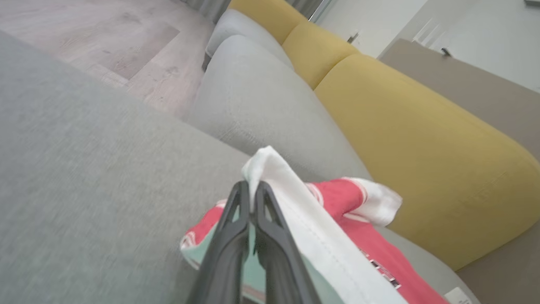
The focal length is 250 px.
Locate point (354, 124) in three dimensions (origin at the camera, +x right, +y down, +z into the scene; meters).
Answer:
(0.356, -0.114, 1.118)

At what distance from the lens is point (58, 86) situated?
220mm

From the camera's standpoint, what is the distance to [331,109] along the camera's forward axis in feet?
4.334

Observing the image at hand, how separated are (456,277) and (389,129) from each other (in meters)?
0.527

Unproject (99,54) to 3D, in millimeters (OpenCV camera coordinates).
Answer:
(-708, -407, 1014)

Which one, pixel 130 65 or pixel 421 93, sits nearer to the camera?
pixel 421 93

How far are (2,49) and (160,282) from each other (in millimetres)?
266

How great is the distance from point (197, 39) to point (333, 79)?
49.90 inches

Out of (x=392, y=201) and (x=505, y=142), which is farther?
(x=505, y=142)

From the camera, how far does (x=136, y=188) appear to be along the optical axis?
17.9 centimetres

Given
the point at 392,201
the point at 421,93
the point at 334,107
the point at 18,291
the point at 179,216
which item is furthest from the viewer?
the point at 334,107

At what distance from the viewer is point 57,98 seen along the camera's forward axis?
20.5 cm

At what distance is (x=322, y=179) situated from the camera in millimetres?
585

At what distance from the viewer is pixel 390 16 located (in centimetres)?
186.6

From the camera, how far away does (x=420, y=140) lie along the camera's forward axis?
0.820 meters

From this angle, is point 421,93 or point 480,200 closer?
point 480,200

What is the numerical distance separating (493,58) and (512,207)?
113.7 centimetres

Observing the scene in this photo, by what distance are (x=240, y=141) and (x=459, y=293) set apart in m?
0.480

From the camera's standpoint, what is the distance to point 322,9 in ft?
10.262

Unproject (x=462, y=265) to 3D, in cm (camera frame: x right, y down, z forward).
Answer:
(60.0, 35.4, 79.1)

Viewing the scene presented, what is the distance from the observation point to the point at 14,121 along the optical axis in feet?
0.523

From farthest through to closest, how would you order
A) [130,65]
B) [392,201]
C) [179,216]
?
[130,65]
[392,201]
[179,216]

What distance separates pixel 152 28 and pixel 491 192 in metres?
1.879
